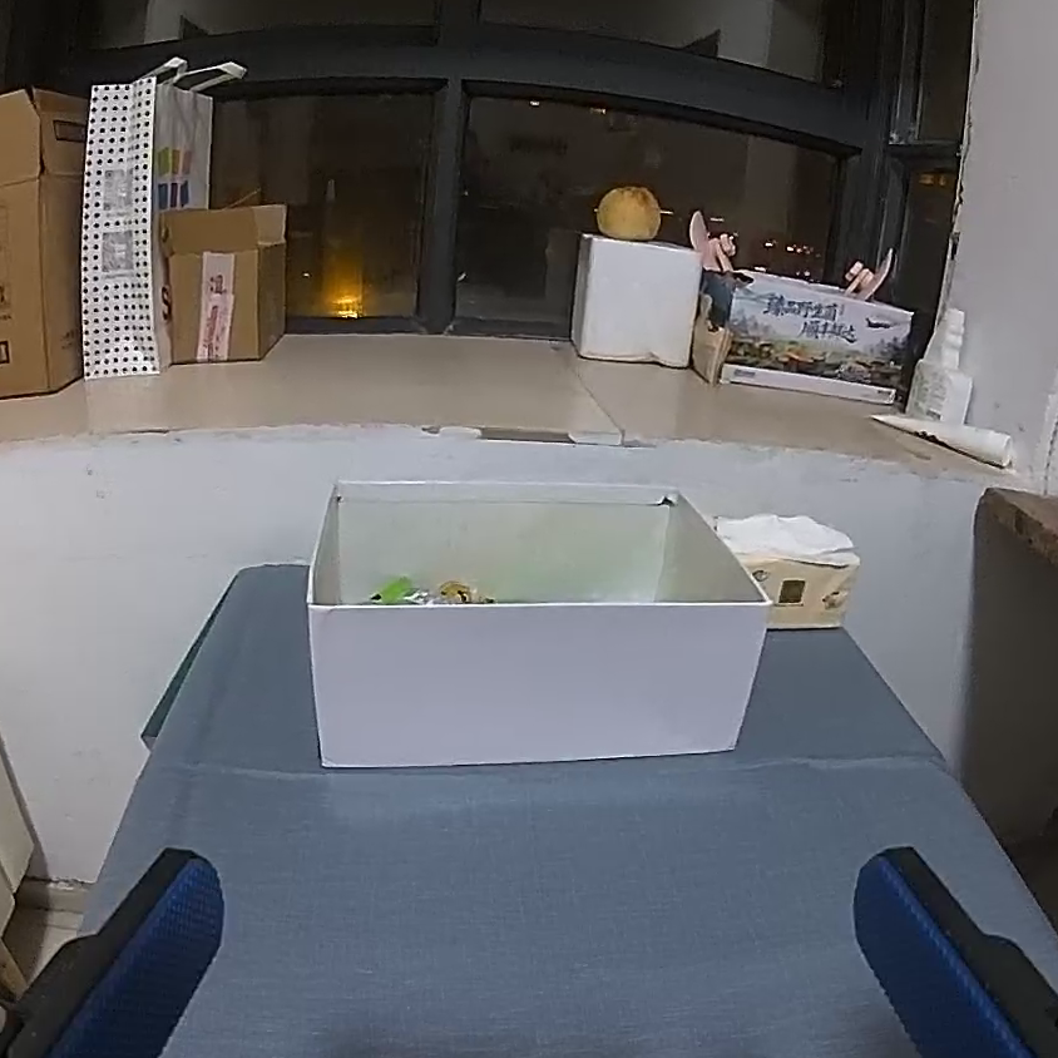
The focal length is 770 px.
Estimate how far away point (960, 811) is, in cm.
48.9
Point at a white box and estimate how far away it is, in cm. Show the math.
Location: (623, 631)
Edge pixels: (309, 624), (766, 624)
Apparent span = 766 - 309 = 457 px
Actual span: about 28.0 cm
Depth = focal length * actual span / apparent span = 770 * 28.0 / 457 = 47.2 cm
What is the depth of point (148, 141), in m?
0.708
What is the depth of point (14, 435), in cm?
66.0
